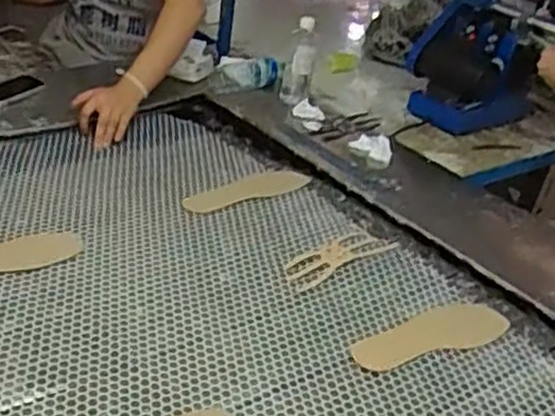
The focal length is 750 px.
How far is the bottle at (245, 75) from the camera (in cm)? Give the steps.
Edges: (213, 74), (279, 74)
True size ≈ 14.4 cm
Size in the image = 279 - 213 = 66 px
Depth = focal length × true size / size in the image = 750 × 14.4 / 66 = 163.6 cm
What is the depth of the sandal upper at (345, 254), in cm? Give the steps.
Edges: (294, 292), (394, 242)
True size ≈ 18.0 cm
Size in the image = √((394 - 294)² + (292 - 242)²) = 112 px
Depth = focal length × true size / size in the image = 750 × 18.0 / 112 = 120.5 cm
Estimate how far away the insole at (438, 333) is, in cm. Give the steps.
Edges: (351, 356), (504, 316)
True size ≈ 22.8 cm
Size in the image = √((504 - 351)² + (356 - 316)²) = 158 px
Depth = focal length × true size / size in the image = 750 × 22.8 / 158 = 108.2 cm
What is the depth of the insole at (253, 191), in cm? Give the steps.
Edges: (182, 206), (305, 175)
True size ≈ 23.2 cm
Size in the image = √((305 - 182)² + (206 - 175)²) = 127 px
Depth = focal length × true size / size in the image = 750 × 23.2 / 127 = 137.0 cm
